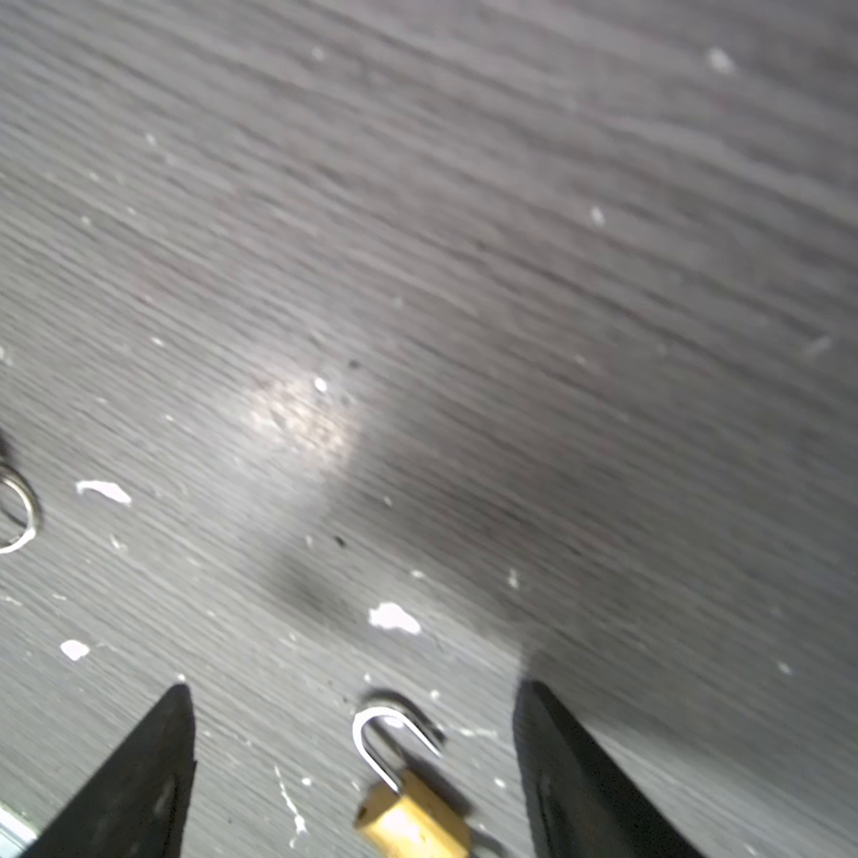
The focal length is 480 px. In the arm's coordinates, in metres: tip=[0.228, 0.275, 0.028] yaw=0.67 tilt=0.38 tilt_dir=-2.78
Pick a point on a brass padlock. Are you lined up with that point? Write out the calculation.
Brass padlock: at (405, 820)
Where the gripper would land: (377, 650)
Gap right in the picture ≈ 0.008 m
Gap up in the picture ≈ -0.042 m
Picture right, in the arm's axes = (cos(yaw), sin(yaw)) = (cos(0.67), sin(0.67)) = (0.784, 0.621)
Picture up, in the arm's axes = (-sin(yaw), cos(yaw)) = (-0.621, 0.784)
Move = gap right × picture right + gap up × picture up = 0.008 × (0.784, 0.621) + (-0.042) × (-0.621, 0.784) = (0.032, -0.028) m
Target = tip + move = (0.228, 0.275) + (0.032, -0.028) = (0.260, 0.247) m
Distance to move = √(0.032² + (-0.028)²) = 0.043 m
Lined up (within 0.02 m)? 0.043 ≥ 0.02, so no
